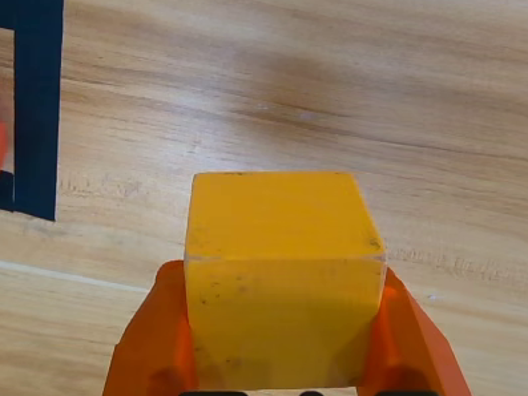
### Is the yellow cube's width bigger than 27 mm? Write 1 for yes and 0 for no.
1

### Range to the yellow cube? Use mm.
109

